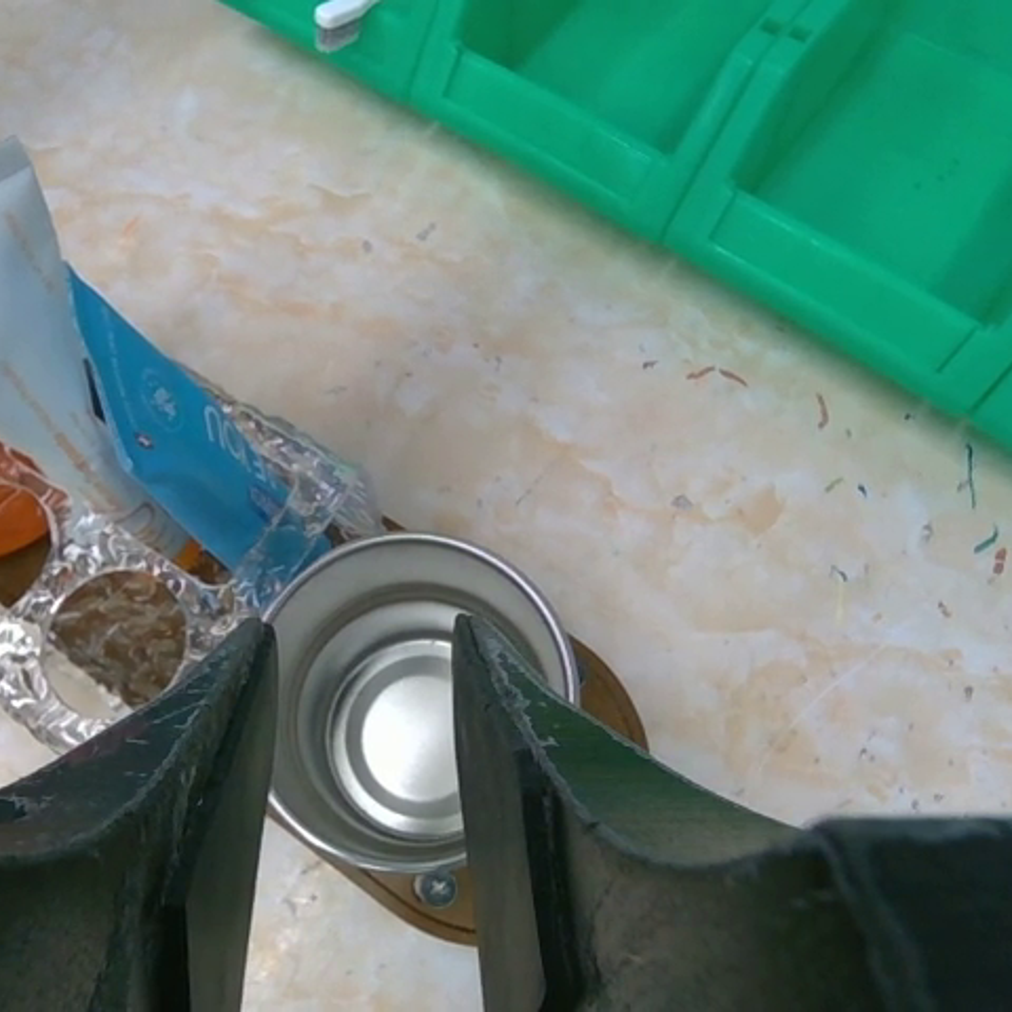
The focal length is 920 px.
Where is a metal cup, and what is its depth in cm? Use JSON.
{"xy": [365, 612], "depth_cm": 23.8}
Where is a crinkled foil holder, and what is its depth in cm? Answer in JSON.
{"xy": [17, 648], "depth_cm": 22.1}
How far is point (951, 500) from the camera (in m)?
0.32
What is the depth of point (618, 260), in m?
0.37
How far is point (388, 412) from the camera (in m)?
0.35
